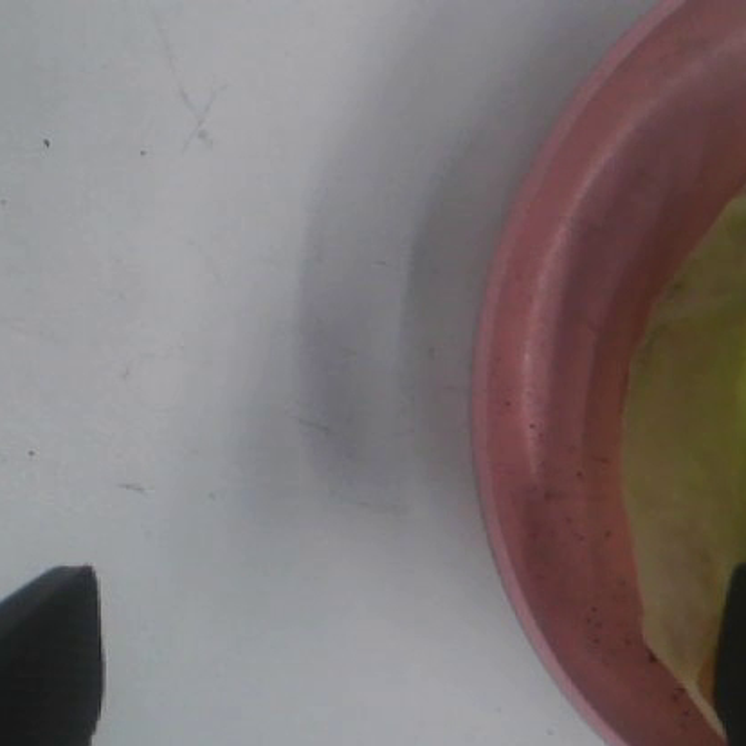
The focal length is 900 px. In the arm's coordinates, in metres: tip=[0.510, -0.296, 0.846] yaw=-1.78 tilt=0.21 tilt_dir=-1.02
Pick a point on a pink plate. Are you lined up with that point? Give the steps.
Pink plate: pixel (712, 80)
Spot straight below the gripper: (344, 441)
Gap right in the picture ~ 0.083 m
Gap up in the picture ~ 0.082 m
Picture right, in the arm's axes = (cos(yaw), sin(yaw)) = (cos(-1.78), sin(-1.78)) = (-0.208, -0.978)
Picture up, in the arm's axes = (-sin(yaw), cos(yaw)) = (0.978, -0.208)
Move = gap right * picture right + gap up * picture up = 0.083 * (-0.208, -0.978) + 0.082 * (0.978, -0.208) = (0.063, -0.098) m
New position = tip + move = (0.510, -0.296) + (0.063, -0.098) = (0.573, -0.394) m
Length of the move = sqrt(0.063**2 + (-0.098)**2) = 0.117 m
Lined up (within 0.02 m)? 0.117 >= 0.02, so no
